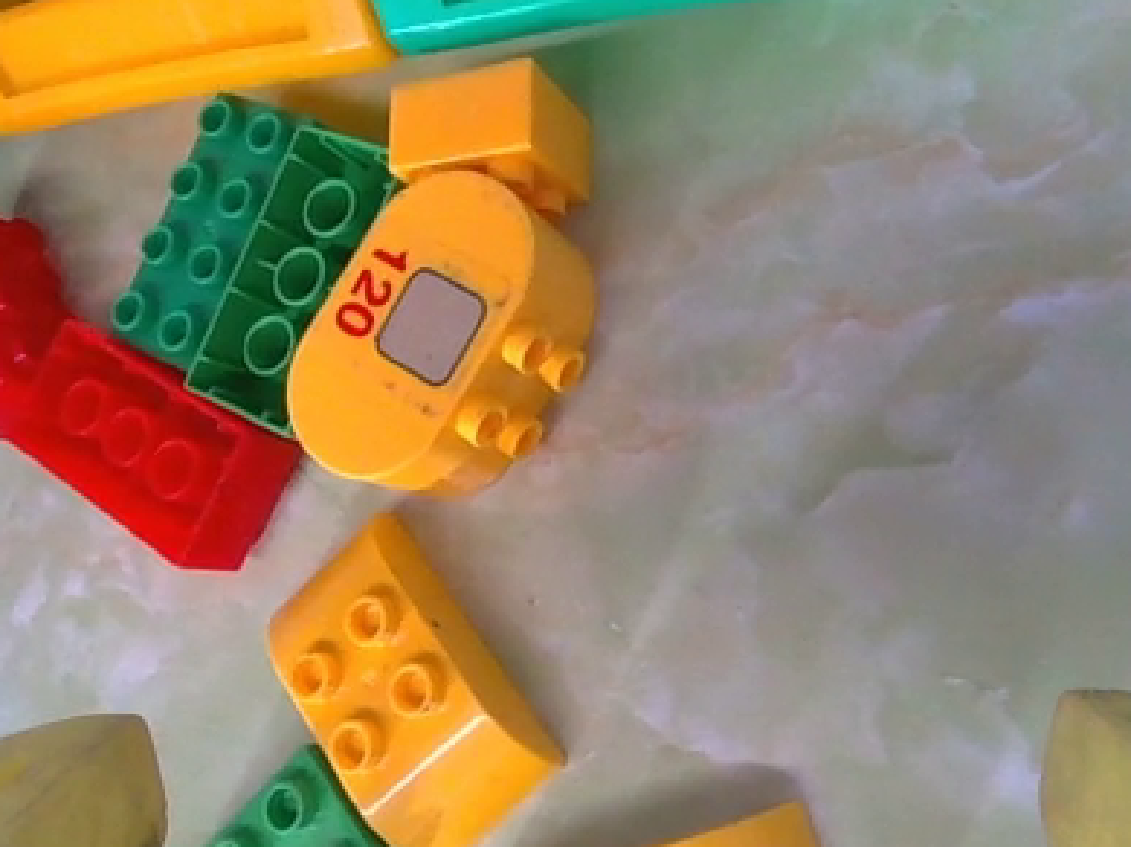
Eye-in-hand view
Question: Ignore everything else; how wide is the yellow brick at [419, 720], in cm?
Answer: 3.5 centimeters

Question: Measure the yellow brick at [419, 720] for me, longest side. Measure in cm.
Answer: 5.8 centimeters

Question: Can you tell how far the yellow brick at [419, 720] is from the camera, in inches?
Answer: 8.1 inches

